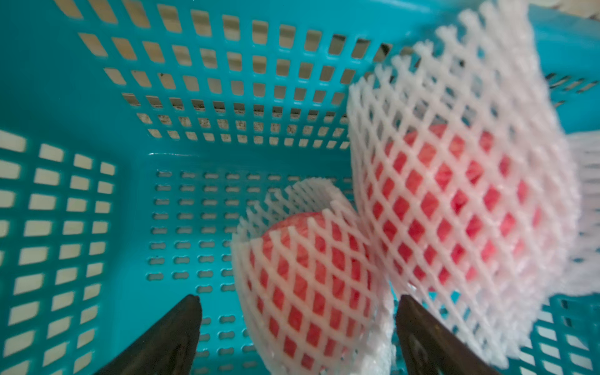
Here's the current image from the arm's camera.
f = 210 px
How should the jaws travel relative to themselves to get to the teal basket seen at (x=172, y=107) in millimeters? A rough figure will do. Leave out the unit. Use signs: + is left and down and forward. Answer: 68, -72, 57
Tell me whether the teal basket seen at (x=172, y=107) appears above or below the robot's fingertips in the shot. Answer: above
